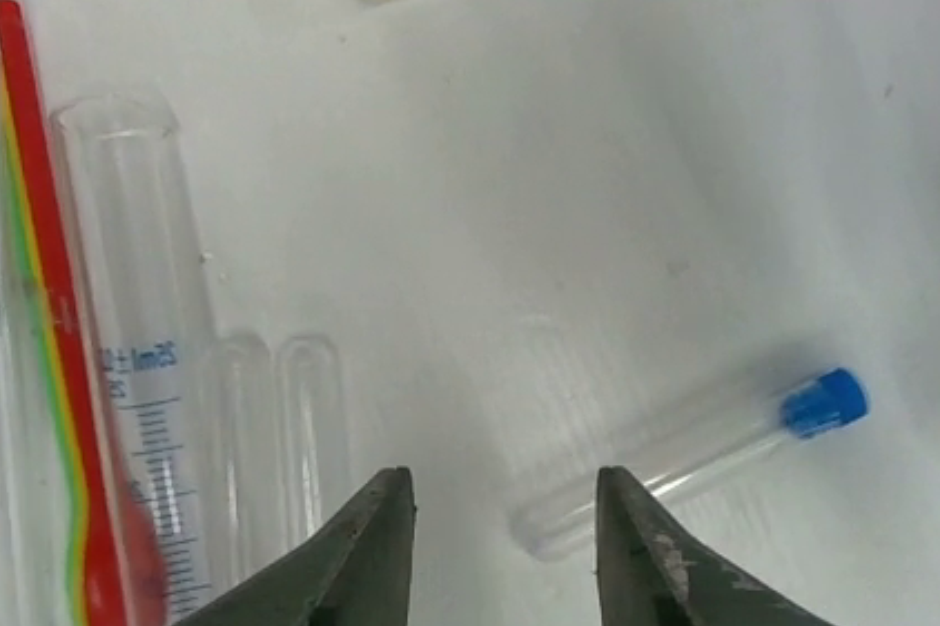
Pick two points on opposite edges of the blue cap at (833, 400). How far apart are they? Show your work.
Real size ≈ 1.9 cm
Endpoints: (785, 425), (861, 387)
Size in the image = √((861 − 785)² + (425 − 387)²) = 85 px
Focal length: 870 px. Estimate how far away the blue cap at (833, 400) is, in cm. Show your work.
Depth = focal length × real size ÷ size in the image = 870 × 1.9 ÷ 85 = 19.4 cm
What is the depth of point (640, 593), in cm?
9.8
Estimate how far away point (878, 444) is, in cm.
21.0
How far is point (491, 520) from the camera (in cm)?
19.7
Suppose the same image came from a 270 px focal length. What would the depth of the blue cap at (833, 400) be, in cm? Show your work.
Depth = focal length × real size ÷ size in the image = 270 × 1.9 ÷ 85 = 6.0 cm
